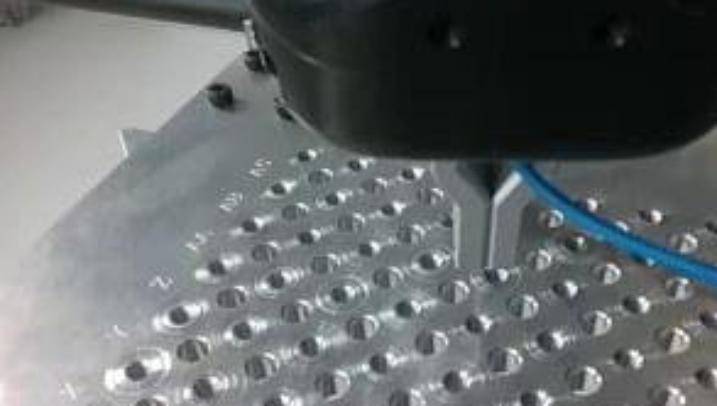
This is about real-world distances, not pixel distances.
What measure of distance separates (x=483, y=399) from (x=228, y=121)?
6.25 inches

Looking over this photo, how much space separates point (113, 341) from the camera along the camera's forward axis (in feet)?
0.691

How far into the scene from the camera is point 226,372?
19.8cm

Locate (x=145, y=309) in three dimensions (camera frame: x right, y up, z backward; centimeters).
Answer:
(-6.0, -3.0, -21.9)

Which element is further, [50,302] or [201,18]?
[201,18]

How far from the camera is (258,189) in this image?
259mm

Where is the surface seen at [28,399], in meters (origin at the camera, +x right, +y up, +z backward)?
(-0.083, -0.050, -0.198)

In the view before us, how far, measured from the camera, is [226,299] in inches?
8.63

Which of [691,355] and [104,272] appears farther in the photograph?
[104,272]

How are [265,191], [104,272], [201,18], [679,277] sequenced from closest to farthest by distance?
1. [679,277]
2. [104,272]
3. [265,191]
4. [201,18]

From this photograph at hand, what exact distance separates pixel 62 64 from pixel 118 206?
1.715 metres

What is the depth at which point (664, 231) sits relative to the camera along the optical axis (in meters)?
0.223

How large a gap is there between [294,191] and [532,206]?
0.080 metres

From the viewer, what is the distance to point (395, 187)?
0.253m

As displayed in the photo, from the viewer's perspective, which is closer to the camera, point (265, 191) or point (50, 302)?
point (50, 302)

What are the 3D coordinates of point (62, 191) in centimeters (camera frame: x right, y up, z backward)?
(-55.0, 2.1, -145.4)

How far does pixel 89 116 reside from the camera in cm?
164.8

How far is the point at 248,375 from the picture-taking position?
0.647ft

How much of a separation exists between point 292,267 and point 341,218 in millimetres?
26

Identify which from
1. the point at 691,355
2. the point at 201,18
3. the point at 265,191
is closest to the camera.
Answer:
the point at 691,355

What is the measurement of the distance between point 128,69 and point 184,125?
62.26 inches

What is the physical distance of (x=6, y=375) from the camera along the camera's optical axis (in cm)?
20.5
